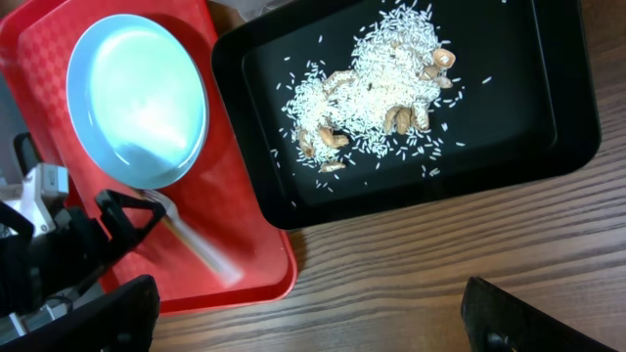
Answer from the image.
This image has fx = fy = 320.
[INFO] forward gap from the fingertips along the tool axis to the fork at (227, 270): 9.0 in
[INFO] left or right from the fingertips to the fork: left
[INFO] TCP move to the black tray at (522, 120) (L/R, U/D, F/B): right 6.8 in; up 0.2 in; forward 7.2 in
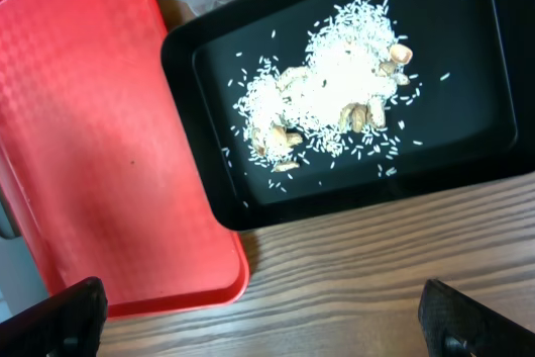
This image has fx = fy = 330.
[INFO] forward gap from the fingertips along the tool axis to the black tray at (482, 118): 7.2 in
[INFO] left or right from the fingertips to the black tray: right
